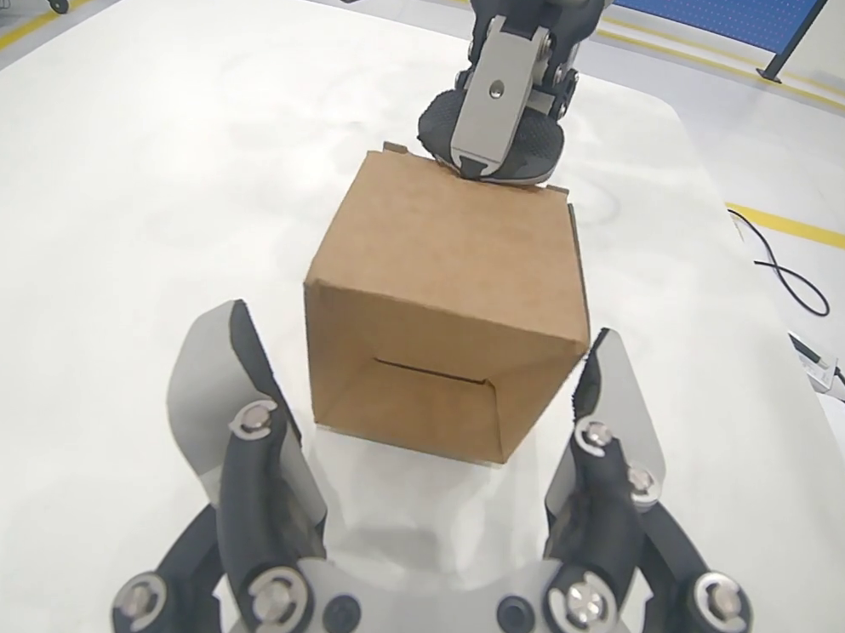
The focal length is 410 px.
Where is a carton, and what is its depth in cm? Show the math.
Pixel: (444, 272)
Endpoints: (308, 272), (588, 348)
Apparent size = sqrt((588 - 308)**2 + (348 - 272)**2) = 290 px
Actual size ~ 7.8 cm
Depth = focal length * actual size / apparent size = 410 * 7.8 / 290 = 11.0 cm
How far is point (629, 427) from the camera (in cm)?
9.3
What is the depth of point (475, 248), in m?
0.125
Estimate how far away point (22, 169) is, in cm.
22.2
